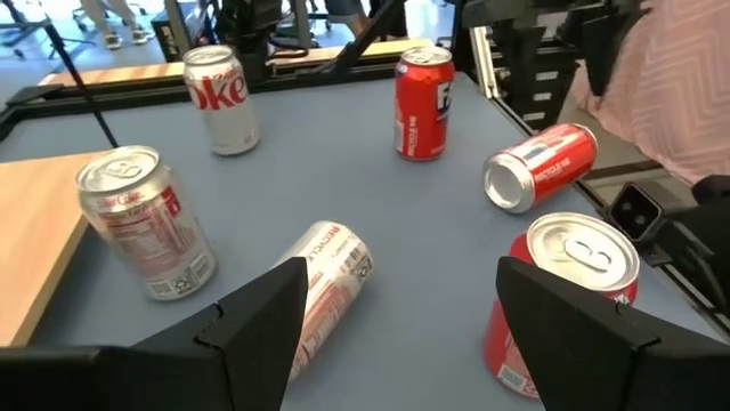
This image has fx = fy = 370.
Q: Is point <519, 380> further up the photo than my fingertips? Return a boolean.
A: False.
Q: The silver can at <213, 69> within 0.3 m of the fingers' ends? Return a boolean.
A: False
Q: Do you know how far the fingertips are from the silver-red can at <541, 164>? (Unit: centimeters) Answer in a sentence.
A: Distance from the claw tips to the silver-red can at <541, 164> is estimated at 29.2 cm.
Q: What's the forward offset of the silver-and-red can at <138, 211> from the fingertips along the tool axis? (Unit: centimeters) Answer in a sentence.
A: The forward distance from the fingertips along the gripper's axis to the silver-and-red can at <138, 211> is 13.8 cm.
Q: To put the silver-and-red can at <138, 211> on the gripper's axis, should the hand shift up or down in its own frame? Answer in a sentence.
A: In the end effector's frame, the vertical direction toward the silver-and-red can at <138, 211> is down.
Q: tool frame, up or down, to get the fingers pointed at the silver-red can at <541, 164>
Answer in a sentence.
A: In gripper coordinates, the vertical direction toward the silver-red can at <541, 164> is down.
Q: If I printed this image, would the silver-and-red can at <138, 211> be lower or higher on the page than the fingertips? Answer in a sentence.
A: In the image, the silver-and-red can at <138, 211> appears higher than the fingertips.
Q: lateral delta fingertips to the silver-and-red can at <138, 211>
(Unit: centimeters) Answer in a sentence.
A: Measured left/right from the fingertips, the silver-and-red can at <138, 211> sits 16.8 cm to the left.
